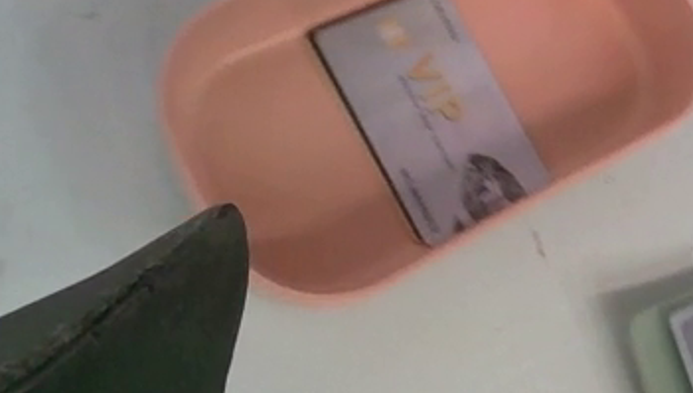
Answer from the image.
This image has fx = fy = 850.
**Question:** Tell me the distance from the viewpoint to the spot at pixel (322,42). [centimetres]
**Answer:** 30.8 cm

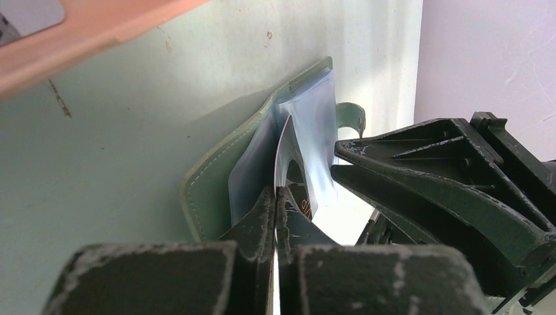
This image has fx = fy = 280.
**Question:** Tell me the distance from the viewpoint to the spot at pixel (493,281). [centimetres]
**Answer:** 15.0 cm

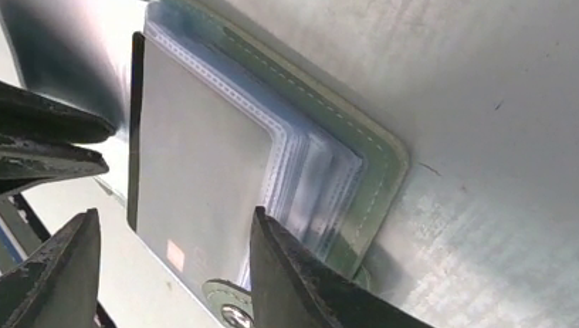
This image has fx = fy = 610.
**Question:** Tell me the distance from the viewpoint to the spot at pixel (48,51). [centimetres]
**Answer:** 20.5 cm

